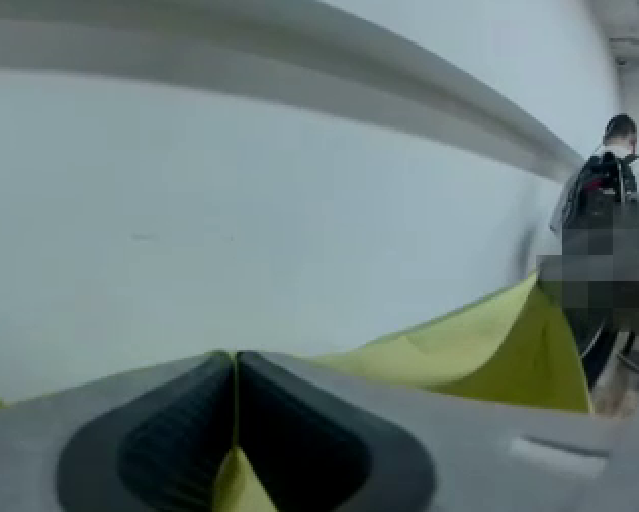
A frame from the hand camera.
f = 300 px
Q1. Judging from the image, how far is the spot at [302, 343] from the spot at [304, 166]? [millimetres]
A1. 418 mm

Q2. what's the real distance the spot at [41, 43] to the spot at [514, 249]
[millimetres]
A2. 1761 mm

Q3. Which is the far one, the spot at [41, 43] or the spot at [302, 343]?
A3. the spot at [302, 343]

